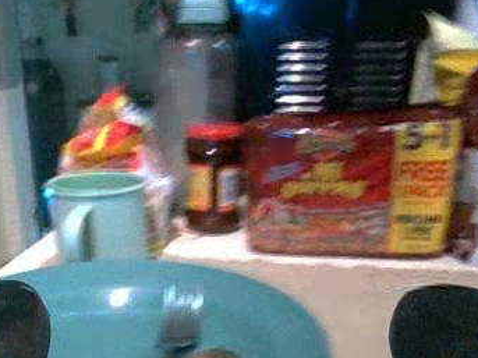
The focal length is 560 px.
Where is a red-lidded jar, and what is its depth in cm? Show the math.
Location: (213, 142)
Edges: (215, 123), (215, 231)
Apparent size = 231 - 123 = 108 px
Real size ~ 10.7 cm
Depth = focal length * real size / apparent size = 560 * 10.7 / 108 = 55.5 cm
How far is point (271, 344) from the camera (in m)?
0.31
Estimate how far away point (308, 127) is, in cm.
47.5
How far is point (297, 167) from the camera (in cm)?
48.3
